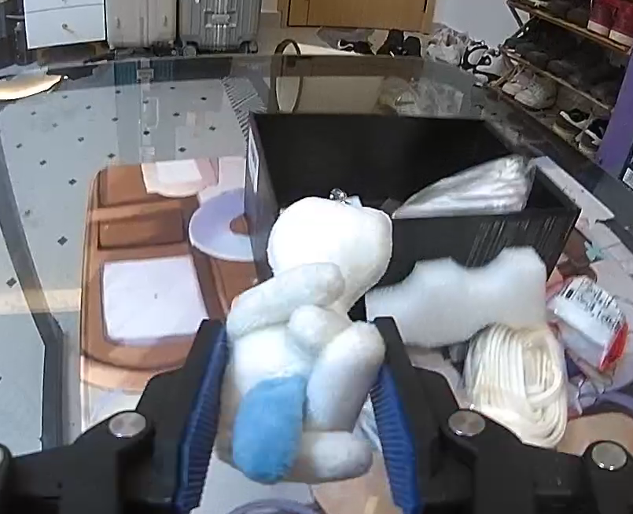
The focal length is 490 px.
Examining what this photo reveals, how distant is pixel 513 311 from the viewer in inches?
9.25

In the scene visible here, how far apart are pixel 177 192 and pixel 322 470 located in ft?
0.933

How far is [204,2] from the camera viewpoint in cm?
168.8

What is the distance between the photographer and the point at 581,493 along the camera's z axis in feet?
0.218

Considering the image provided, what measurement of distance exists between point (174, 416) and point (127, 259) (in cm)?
21.8

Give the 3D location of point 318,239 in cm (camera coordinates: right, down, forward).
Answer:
(0.1, -0.5, 13.9)

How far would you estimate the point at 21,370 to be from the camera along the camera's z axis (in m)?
0.211

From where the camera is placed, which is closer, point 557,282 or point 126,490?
point 126,490

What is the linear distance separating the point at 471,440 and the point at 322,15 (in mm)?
2644

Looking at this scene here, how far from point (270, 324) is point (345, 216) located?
0.047m

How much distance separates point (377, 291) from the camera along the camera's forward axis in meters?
0.245

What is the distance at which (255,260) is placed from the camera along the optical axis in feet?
0.956

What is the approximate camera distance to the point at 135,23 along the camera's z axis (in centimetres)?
166.8

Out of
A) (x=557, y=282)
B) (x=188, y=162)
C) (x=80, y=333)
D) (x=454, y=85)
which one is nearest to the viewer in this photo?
(x=80, y=333)

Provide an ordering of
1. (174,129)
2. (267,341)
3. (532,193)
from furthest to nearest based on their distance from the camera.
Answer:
1. (174,129)
2. (532,193)
3. (267,341)

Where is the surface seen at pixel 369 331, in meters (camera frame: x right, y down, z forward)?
(0.012, 0.016, 0.105)

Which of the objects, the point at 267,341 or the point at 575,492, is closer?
the point at 575,492

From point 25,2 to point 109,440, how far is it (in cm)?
203.4

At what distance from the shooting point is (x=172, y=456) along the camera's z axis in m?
0.076

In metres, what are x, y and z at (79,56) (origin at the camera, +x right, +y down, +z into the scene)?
(-0.988, -0.815, 1.714)

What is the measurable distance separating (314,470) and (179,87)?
1.659 ft

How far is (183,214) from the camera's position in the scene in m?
0.323

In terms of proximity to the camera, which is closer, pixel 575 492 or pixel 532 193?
pixel 575 492
